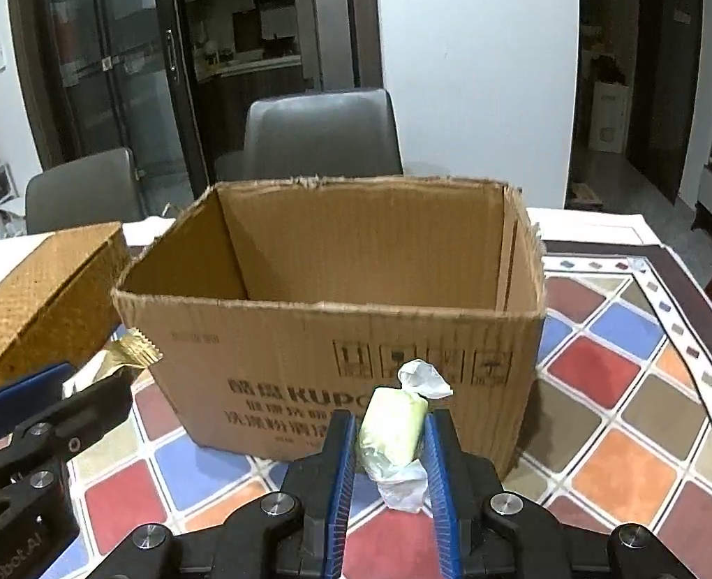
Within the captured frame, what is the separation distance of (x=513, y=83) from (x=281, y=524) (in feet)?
4.399

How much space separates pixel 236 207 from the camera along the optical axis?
33.7cm

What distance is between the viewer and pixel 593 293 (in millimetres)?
411

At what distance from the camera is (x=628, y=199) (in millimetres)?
2254

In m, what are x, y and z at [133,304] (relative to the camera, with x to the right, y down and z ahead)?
(-0.124, 0.007, 0.216)

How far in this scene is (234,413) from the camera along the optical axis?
0.259m

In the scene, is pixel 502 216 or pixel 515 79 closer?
pixel 502 216

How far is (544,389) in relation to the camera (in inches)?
12.53

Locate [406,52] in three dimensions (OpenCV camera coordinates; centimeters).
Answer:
(13.8, -70.3, 113.5)

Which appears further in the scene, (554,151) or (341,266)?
(554,151)

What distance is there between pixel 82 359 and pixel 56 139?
1785 millimetres

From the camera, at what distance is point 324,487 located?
8.7 cm

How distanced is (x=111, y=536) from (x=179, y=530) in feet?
0.200

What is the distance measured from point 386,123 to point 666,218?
2.038 m

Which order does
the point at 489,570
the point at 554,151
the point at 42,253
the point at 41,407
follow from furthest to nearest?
the point at 554,151, the point at 42,253, the point at 41,407, the point at 489,570

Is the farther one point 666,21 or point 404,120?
point 666,21

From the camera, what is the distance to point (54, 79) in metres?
1.407

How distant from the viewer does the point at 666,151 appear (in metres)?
2.245

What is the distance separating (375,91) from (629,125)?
288.8 centimetres

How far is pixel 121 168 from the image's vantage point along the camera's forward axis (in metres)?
0.792

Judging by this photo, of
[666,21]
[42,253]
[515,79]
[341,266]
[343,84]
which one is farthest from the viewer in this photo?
[666,21]

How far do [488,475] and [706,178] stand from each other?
2514mm

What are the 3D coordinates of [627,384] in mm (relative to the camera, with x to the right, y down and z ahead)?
(227, 79, 305)
